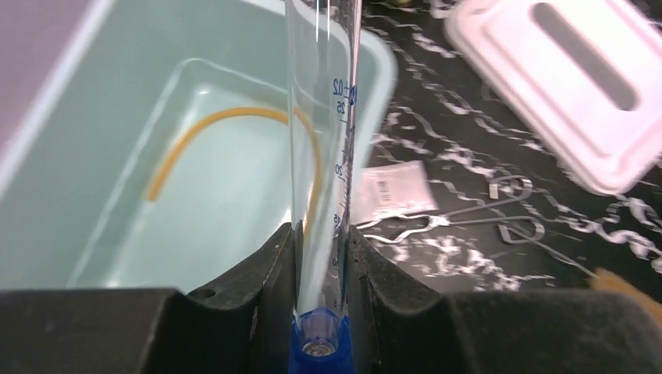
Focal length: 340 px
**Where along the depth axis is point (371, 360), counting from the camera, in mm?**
Somewhere near 65 millimeters.

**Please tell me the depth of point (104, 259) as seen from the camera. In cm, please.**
Depth: 30.7 centimeters.

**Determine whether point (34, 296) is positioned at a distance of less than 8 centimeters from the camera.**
Yes.

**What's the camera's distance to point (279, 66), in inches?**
I'd estimate 11.6 inches.

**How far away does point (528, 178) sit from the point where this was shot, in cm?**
It's 38.6 centimeters away.

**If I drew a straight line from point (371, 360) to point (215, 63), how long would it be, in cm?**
Estimated: 29.8 centimeters.

